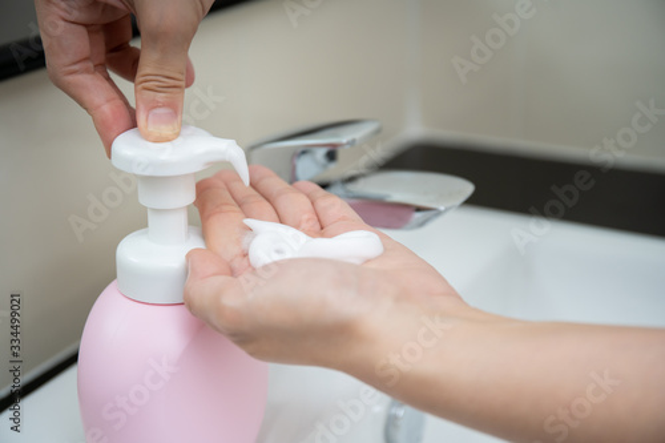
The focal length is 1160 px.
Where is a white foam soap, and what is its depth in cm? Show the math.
Location: (306, 245)
Edge pixels: (249, 241), (382, 248)
Size in the image = √((382 − 249)² + (248 − 241)²) = 133 px
Physical size ≈ 6.2 cm
Depth = focal length × physical size ÷ size in the image = 1160 × 6.2 ÷ 133 = 54.1 cm
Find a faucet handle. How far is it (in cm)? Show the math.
Location: (311, 148)
Edge pixels: (252, 162), (379, 127)
Size in the image = √((379 − 252)² + (162 − 127)²) = 132 px
Physical size ≈ 7.8 cm
Depth = focal length × physical size ÷ size in the image = 1160 × 7.8 ÷ 132 = 68.5 cm
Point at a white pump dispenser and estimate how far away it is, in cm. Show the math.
Location: (165, 209)
Edge pixels: (144, 301), (185, 127)
Size in the image = √((185 − 144)² + (301 − 127)²) = 179 px
Physical size ≈ 8.1 cm
Depth = focal length × physical size ÷ size in the image = 1160 × 8.1 ÷ 179 = 52.5 cm
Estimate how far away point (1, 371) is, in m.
0.623
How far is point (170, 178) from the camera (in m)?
0.516
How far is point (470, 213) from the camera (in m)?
0.864
